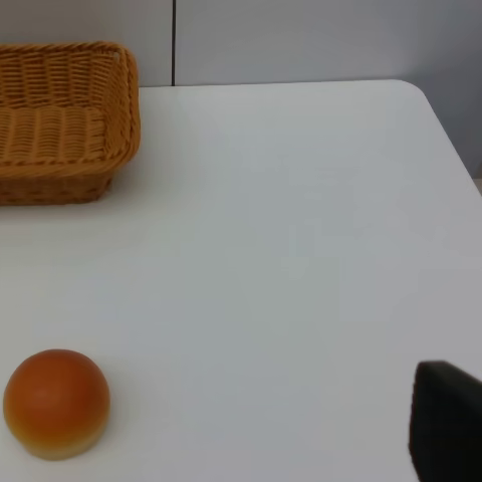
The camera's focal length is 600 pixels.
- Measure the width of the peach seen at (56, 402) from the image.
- Maybe 6.6 cm.
